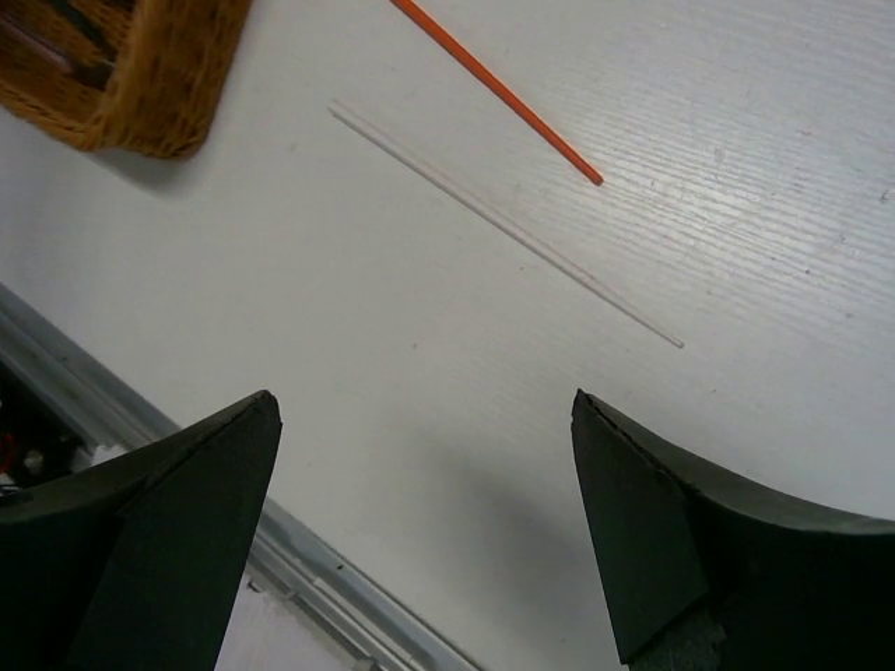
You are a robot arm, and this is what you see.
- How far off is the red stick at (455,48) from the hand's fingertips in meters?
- 0.217 m.
